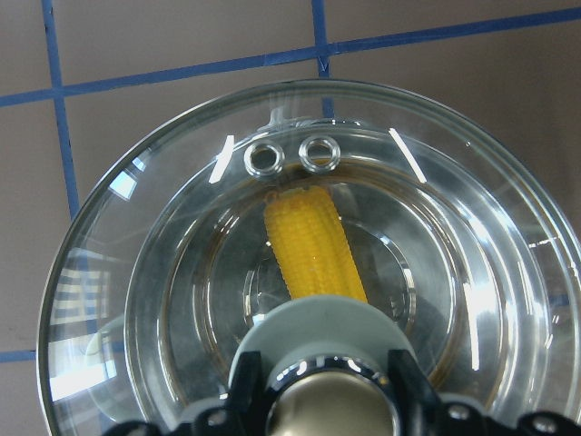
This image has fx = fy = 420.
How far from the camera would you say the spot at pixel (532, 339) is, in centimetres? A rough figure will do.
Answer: 22
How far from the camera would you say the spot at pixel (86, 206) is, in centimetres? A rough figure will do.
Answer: 20
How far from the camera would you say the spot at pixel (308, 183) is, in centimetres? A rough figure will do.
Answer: 26
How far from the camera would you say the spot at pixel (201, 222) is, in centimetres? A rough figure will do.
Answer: 25
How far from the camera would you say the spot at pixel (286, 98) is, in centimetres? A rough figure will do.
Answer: 21
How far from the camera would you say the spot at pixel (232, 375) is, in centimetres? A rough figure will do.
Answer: 14
